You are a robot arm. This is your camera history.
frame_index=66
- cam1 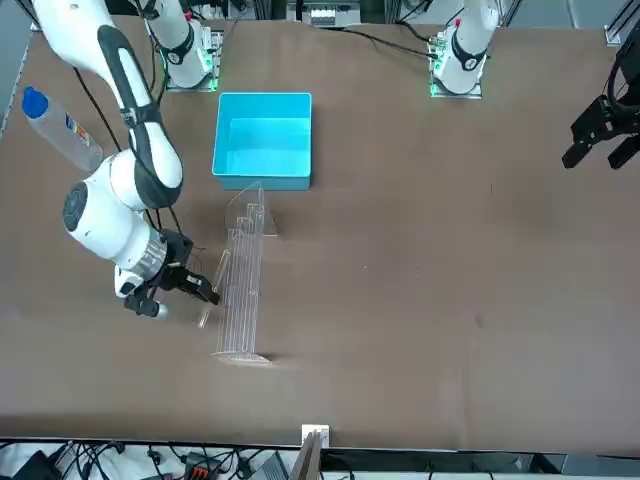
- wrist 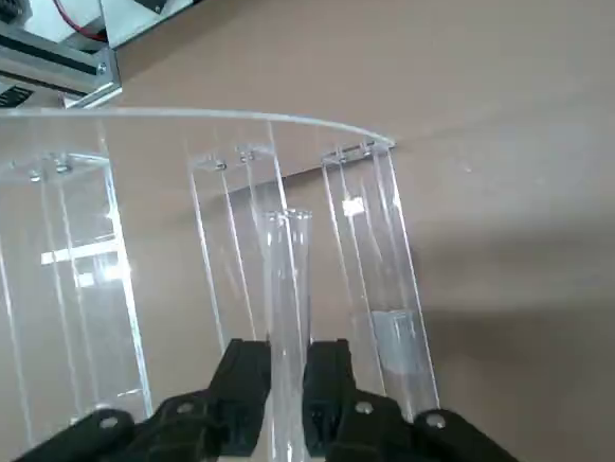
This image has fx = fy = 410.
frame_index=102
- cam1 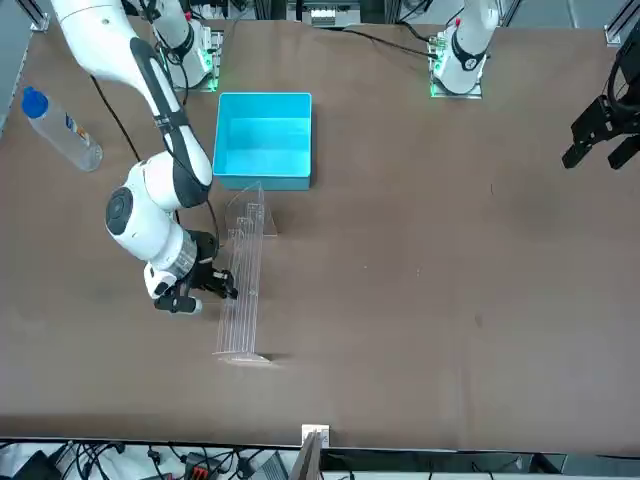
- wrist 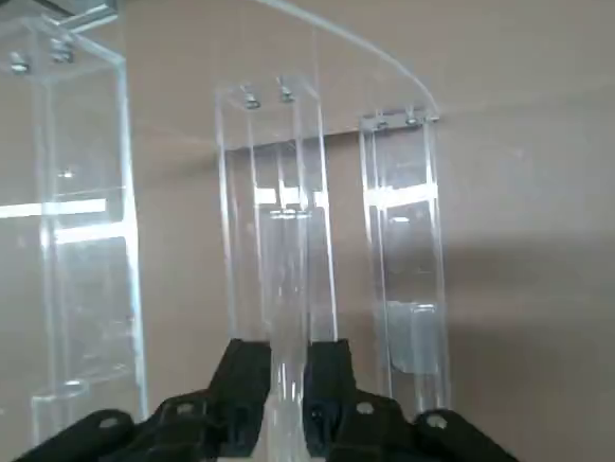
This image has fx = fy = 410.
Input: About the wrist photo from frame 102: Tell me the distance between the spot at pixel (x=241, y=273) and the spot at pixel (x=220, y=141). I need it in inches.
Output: 4.1 in
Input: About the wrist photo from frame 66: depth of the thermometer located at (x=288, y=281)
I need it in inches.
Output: 6.5 in
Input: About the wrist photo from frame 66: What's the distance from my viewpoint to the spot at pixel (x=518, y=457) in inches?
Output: 11.0 in
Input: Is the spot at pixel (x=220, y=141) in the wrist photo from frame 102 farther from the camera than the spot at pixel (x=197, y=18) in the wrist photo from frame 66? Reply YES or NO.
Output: NO
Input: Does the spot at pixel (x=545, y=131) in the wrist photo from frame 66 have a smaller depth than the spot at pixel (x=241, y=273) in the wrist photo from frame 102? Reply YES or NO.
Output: YES
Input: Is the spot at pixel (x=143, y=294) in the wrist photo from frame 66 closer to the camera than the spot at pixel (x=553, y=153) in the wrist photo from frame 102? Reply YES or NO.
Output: NO
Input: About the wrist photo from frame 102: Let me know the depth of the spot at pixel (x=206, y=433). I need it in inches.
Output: 3.6 in
